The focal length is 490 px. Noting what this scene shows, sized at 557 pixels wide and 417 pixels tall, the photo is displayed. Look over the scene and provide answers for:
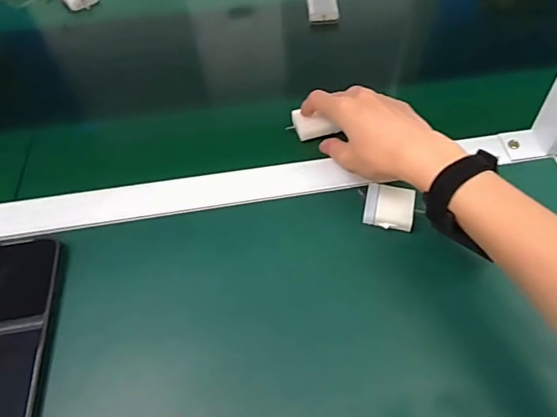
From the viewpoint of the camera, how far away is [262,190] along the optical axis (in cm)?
49.4

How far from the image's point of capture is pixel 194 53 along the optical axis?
1.794 meters

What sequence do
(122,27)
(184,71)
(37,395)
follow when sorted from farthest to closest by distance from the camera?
(122,27) > (184,71) > (37,395)

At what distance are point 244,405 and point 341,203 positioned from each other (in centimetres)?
19.6

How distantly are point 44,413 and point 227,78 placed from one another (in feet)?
5.262

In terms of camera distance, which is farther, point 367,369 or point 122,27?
point 122,27

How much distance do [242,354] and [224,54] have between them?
5.120 ft

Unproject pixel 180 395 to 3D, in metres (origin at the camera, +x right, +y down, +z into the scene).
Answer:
(-0.076, 0.147, 0.430)

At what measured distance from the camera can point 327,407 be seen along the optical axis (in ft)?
1.391

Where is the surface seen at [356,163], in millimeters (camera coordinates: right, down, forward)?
(75, -43, 450)

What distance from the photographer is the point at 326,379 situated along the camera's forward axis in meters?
0.436

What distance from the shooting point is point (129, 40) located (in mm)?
1706

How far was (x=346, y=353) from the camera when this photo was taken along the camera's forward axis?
442mm

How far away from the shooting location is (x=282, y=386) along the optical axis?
43.9 cm

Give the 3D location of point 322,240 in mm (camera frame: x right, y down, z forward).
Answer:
(45, 29, 480)

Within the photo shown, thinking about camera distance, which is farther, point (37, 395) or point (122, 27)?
point (122, 27)

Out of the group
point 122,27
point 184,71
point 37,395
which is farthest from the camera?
point 122,27

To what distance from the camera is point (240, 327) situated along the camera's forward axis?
1.503ft

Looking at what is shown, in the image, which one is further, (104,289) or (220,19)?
(220,19)

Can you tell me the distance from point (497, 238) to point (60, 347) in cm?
35.8

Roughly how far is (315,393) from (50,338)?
0.738ft

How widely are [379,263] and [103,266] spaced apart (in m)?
0.251

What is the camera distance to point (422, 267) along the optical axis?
17.82 inches
